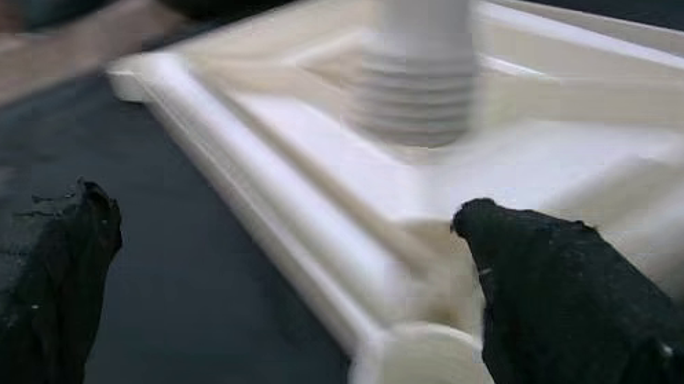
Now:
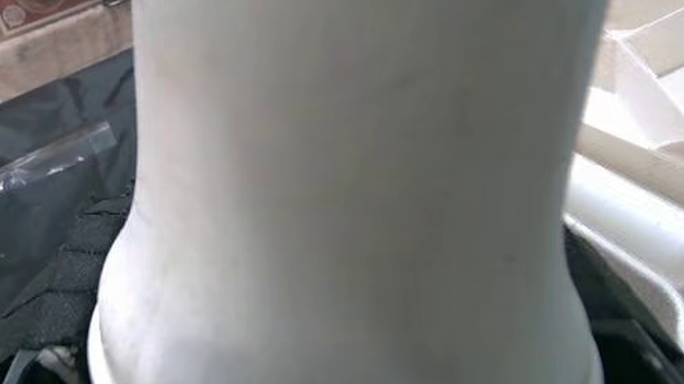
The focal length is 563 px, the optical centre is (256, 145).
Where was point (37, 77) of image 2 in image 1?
out of view
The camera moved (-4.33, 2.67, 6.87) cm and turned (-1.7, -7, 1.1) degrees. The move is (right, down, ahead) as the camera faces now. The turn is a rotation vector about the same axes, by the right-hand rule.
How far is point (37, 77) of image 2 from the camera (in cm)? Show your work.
Same point in image 1: out of view, so can't triangulate
Depth by eye: about 95.6 cm
